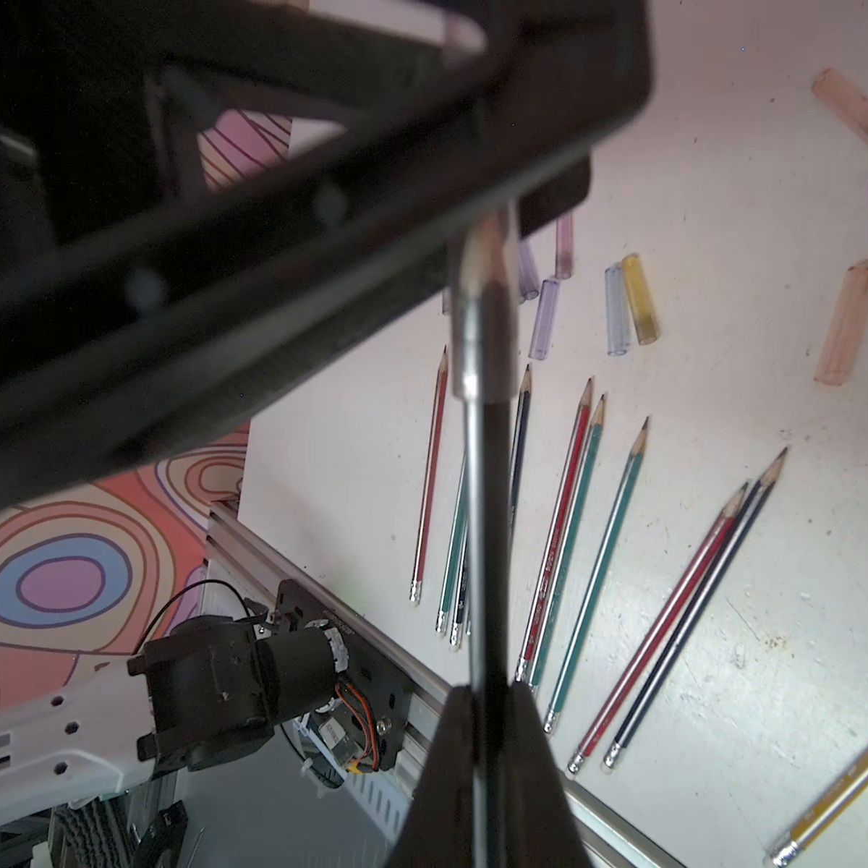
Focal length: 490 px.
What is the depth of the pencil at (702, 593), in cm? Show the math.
True span ≈ 18.5 cm
Edges: (606, 768), (783, 449)
Span in pixels = √((783 - 606)² + (768 - 449)²) = 365 px
Depth = focal length · true span / span in pixels = 490 · 18.5 / 365 = 24.8 cm
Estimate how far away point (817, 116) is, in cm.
23.4
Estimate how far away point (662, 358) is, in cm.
27.0
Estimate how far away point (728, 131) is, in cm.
25.9
